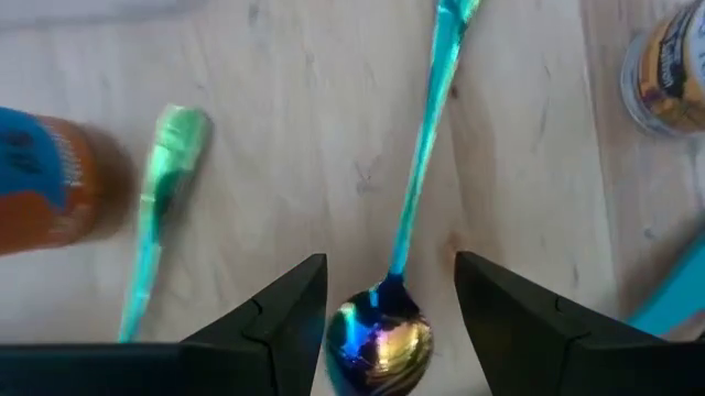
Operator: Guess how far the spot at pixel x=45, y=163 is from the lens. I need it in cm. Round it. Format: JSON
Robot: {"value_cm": 11}
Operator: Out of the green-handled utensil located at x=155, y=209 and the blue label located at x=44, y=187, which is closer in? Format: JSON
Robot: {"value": "blue label"}
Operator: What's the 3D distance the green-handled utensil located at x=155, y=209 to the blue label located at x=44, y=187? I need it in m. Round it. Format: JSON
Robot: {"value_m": 0.03}
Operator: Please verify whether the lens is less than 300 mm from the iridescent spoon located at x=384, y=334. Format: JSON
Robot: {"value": true}
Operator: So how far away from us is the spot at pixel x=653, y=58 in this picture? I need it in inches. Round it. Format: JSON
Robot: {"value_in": 4}
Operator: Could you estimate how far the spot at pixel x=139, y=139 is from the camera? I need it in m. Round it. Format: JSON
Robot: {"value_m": 0.13}
